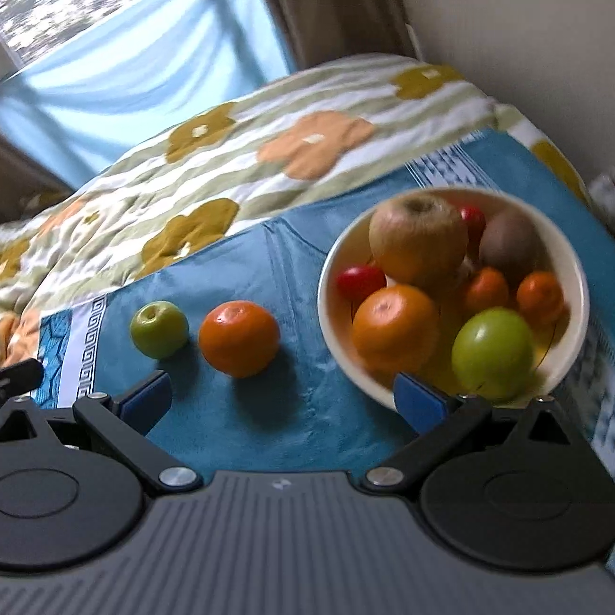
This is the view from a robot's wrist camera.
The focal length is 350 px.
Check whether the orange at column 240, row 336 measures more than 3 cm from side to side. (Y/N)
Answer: Y
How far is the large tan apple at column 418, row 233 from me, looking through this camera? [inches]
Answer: 8 in
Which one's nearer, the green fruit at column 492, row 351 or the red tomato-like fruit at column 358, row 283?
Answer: the green fruit
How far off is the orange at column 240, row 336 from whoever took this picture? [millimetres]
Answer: 248 mm
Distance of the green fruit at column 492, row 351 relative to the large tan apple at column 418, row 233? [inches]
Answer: 3 in
